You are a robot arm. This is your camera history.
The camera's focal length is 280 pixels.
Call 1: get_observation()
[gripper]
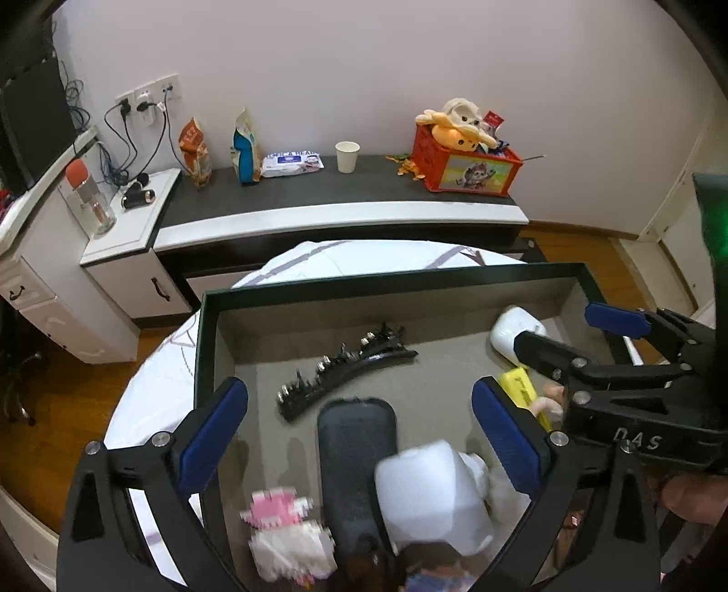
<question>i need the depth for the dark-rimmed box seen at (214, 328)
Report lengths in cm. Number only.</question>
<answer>13.8</answer>
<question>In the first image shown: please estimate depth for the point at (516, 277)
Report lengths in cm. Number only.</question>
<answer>17.6</answer>
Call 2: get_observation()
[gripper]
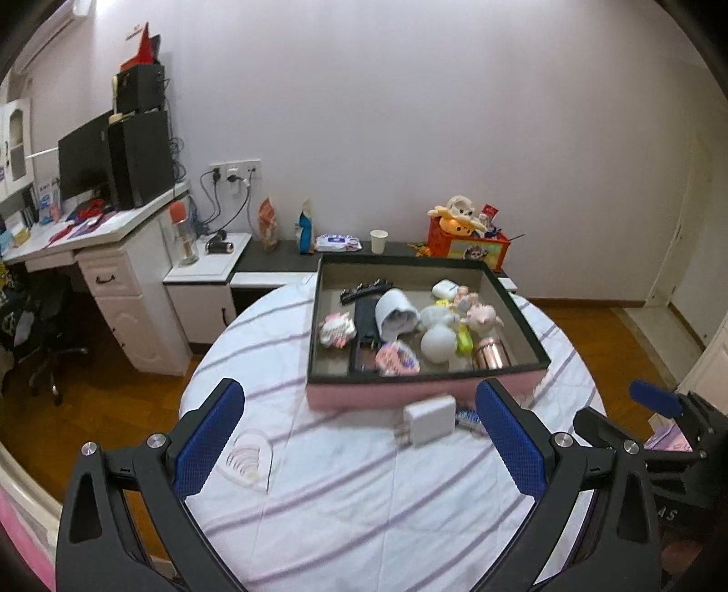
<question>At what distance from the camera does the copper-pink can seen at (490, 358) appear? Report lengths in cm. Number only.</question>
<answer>29.9</answer>
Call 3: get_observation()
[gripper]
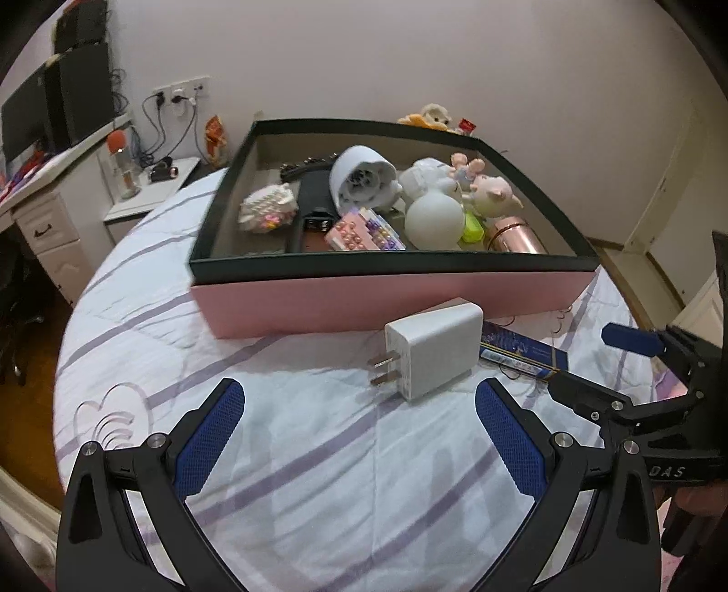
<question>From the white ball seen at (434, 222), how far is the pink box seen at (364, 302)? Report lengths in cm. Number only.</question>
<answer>8.3</answer>
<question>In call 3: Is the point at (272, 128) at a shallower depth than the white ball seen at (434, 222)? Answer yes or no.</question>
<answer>no</answer>
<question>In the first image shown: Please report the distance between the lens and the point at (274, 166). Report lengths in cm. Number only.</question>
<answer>78.4</answer>
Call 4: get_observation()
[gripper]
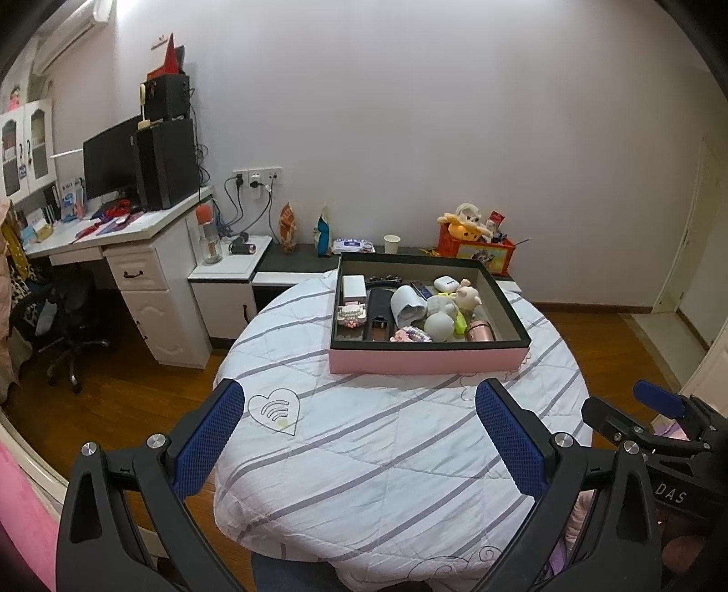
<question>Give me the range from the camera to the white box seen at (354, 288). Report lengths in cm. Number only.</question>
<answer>47.1</answer>
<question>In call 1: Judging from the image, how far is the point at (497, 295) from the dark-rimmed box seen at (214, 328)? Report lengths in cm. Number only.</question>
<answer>18.7</answer>
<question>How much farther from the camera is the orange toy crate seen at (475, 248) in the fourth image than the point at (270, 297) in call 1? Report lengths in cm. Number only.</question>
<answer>100.0</answer>
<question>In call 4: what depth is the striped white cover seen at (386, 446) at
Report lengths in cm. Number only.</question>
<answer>27.9</answer>
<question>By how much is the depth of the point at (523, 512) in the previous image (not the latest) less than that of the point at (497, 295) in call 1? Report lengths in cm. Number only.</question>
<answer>9.0</answer>
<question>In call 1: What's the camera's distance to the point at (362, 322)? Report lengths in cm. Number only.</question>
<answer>18.0</answer>
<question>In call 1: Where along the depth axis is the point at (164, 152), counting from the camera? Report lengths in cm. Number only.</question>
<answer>70.0</answer>
